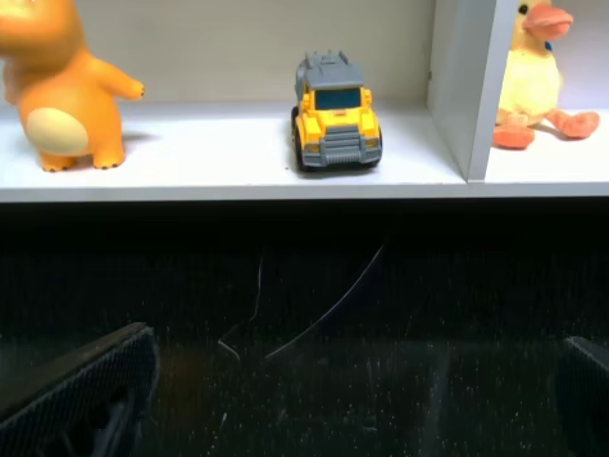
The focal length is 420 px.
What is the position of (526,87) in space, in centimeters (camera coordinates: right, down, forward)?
(17.7, -11.2, 31.9)

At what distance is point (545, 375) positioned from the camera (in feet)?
0.834

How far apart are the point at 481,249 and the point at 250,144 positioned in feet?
0.746

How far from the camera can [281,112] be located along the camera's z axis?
42.4 cm

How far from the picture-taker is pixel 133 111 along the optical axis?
1.499 feet

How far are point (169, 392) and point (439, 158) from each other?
254 millimetres

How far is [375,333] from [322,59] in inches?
7.98

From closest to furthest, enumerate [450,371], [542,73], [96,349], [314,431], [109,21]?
[96,349], [314,431], [450,371], [542,73], [109,21]

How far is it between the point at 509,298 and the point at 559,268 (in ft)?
0.212

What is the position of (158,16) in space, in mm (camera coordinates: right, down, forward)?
(-144, -211, 421)

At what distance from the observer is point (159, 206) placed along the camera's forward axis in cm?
47.5

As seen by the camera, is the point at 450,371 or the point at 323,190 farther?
the point at 323,190

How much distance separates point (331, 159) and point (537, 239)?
22.7 centimetres

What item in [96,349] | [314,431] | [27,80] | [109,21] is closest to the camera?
[96,349]

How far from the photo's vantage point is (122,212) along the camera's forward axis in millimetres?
468

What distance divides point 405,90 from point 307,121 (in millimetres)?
197

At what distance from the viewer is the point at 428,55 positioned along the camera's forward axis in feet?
1.372

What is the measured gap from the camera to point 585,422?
8.1 centimetres

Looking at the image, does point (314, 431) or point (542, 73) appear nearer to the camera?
point (314, 431)

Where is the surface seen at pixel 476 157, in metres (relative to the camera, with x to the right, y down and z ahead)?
(0.118, -0.049, 0.276)

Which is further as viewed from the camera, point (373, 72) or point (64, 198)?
point (373, 72)

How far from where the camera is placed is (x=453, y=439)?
225 mm

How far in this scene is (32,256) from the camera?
0.411 m
